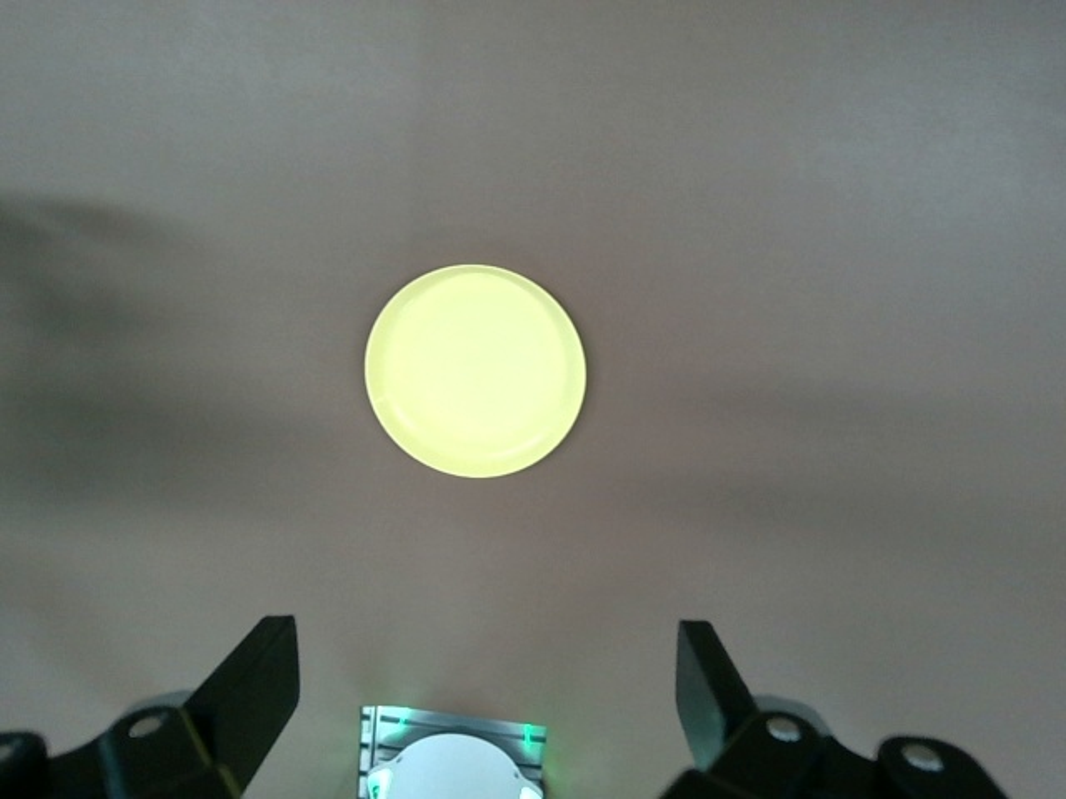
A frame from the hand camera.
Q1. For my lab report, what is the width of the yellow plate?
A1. 19cm wide.

